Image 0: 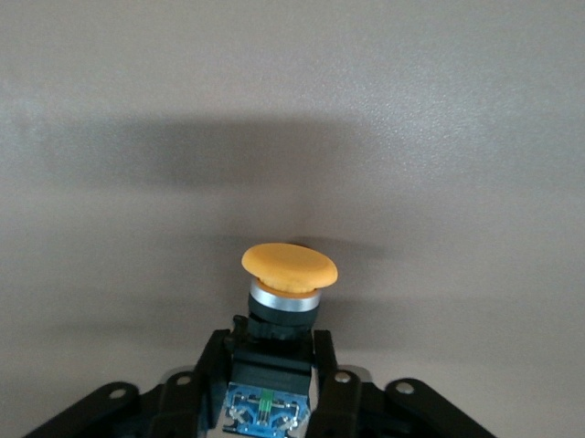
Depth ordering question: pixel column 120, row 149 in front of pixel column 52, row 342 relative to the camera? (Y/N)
Y

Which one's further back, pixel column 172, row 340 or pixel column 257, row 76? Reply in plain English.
Pixel column 172, row 340, I'd say.

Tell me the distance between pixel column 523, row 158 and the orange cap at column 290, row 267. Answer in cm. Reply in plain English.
Best guess: 11.1 centimetres.

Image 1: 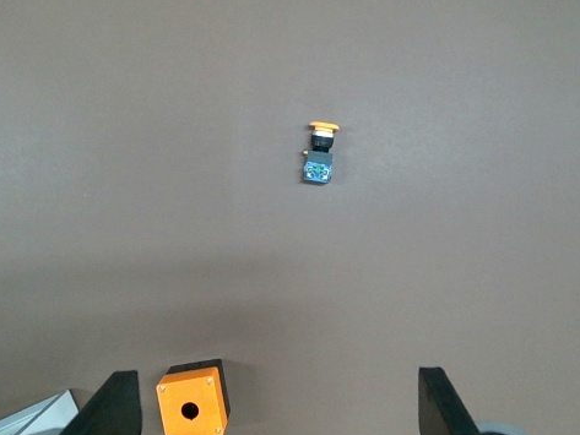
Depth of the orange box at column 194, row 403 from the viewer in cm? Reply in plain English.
Its depth is about 60.7 centimetres.

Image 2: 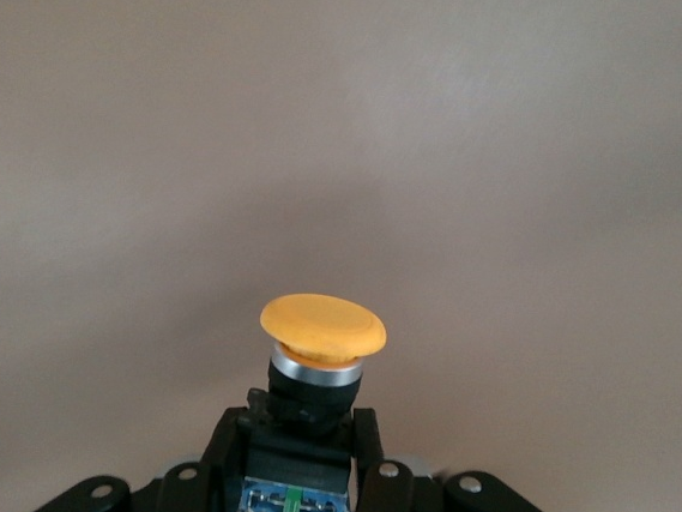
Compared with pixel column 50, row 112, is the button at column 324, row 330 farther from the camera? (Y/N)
N

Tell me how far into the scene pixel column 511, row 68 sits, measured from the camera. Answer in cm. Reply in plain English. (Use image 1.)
Roughly 61.3 centimetres.

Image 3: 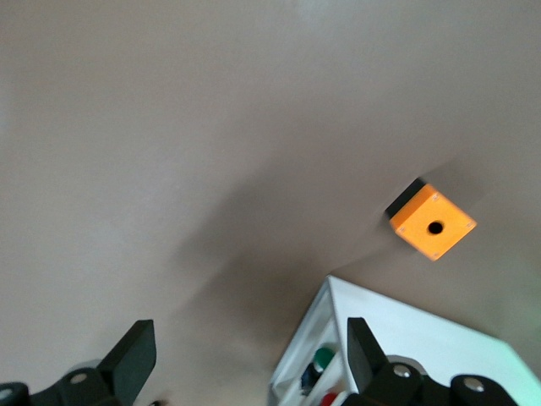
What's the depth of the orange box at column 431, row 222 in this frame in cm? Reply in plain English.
Estimated at 43.2 centimetres.

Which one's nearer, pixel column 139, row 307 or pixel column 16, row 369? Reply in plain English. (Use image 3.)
Should be pixel column 139, row 307.

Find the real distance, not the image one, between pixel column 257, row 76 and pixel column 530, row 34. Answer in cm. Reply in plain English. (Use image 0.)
Around 11.1 centimetres.

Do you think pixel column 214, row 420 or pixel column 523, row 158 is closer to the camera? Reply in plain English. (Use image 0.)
Pixel column 214, row 420 is closer to the camera.

